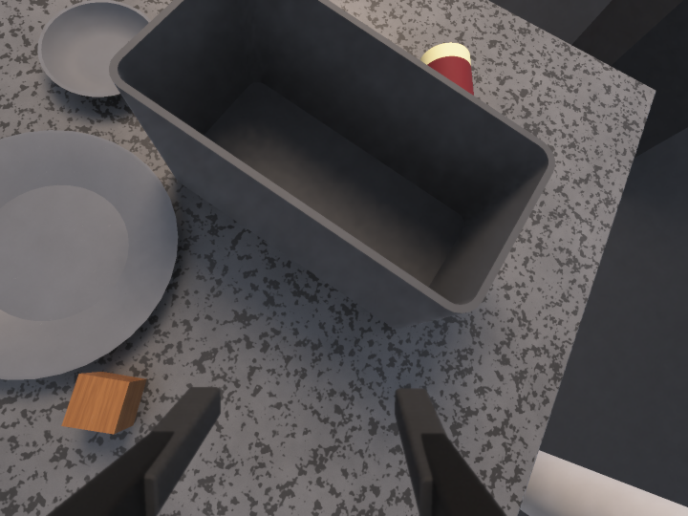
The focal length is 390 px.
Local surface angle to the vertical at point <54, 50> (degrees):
45
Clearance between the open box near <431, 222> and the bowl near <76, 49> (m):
0.061
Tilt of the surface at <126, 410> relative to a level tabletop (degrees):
90
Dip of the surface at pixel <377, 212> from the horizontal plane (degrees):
0
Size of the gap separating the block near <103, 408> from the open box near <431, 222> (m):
0.148
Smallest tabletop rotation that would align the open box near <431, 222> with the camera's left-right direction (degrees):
33
